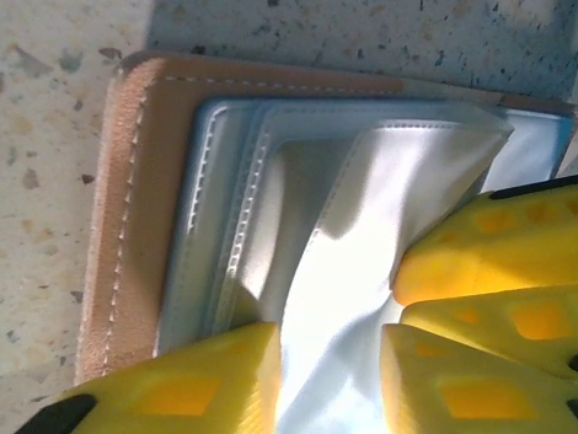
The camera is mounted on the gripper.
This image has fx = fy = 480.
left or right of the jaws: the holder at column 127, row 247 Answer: Left
